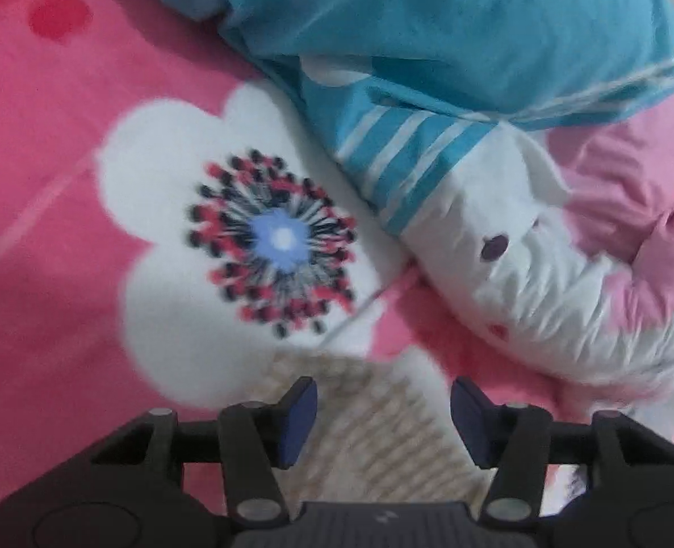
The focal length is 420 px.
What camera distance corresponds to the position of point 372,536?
0.177 ft

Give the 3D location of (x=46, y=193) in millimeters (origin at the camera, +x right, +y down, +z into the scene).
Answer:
(-150, -42, 177)

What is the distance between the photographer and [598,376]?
1.090ft

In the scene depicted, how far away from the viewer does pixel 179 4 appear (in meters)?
0.228

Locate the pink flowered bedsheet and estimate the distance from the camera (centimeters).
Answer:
[41, 239], 17.2 centimeters

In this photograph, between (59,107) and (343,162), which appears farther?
(343,162)

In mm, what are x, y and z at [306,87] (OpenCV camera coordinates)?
(-23, -127, 271)

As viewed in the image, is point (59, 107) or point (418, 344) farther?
point (418, 344)

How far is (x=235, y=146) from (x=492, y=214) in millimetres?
186

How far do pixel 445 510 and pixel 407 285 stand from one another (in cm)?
30.4

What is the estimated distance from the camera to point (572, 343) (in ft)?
0.987

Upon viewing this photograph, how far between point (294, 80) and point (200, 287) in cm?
16.7

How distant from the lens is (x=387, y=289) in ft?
1.123

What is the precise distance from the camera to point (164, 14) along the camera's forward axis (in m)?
0.250

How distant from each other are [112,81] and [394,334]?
10.87 inches

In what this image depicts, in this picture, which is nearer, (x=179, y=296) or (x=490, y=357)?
(x=179, y=296)

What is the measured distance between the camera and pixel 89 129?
0.201m

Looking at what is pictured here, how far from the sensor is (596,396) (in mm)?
416

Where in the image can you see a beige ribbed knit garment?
(376, 438)
